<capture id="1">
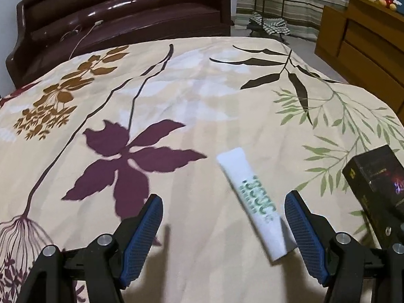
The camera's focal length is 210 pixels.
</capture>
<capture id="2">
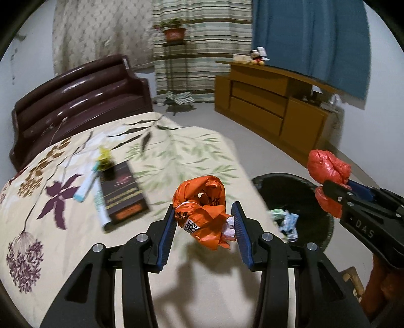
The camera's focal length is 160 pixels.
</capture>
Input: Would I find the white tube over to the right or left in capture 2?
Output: left
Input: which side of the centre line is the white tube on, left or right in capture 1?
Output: right
